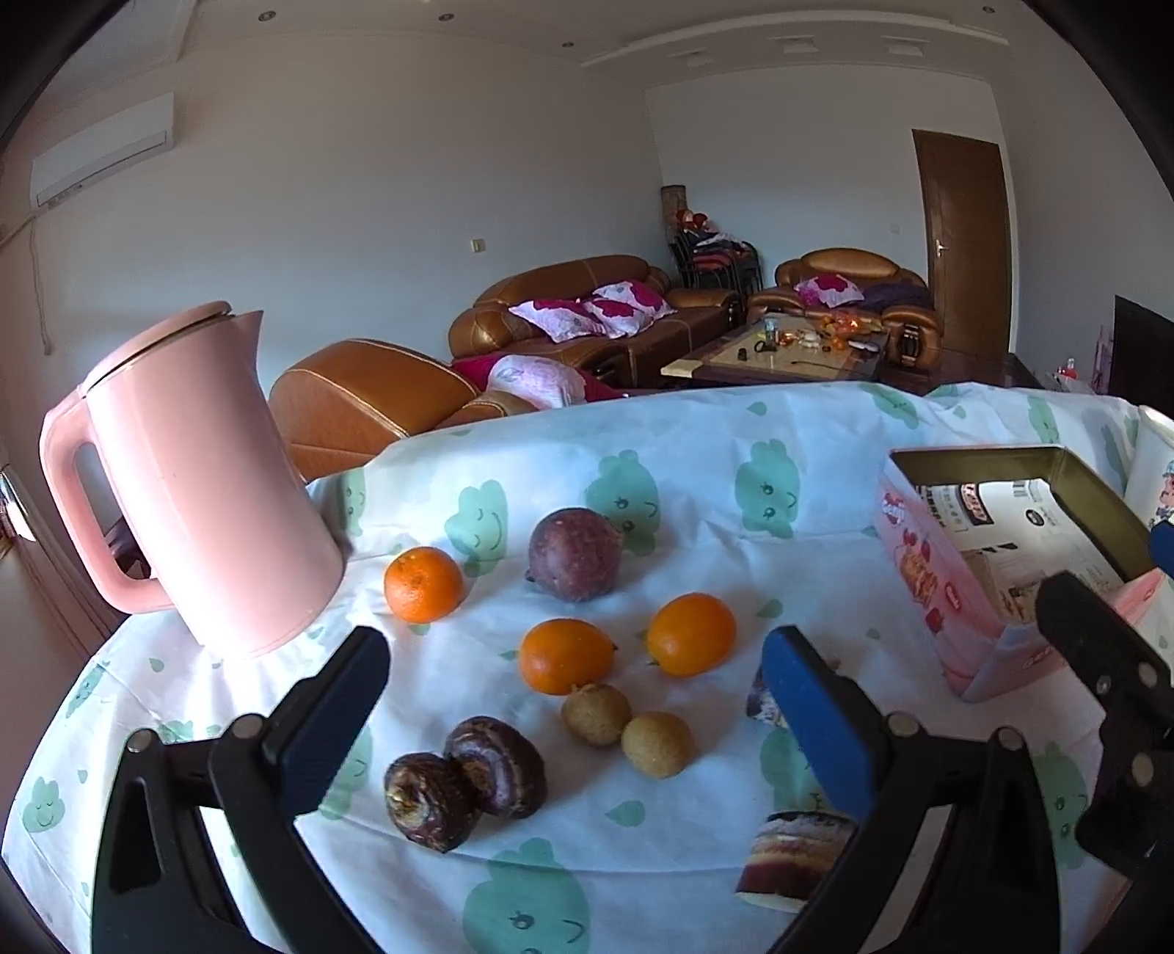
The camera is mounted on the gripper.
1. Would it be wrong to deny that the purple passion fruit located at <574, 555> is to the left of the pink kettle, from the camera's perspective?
No
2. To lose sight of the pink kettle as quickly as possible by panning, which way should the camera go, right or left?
Right
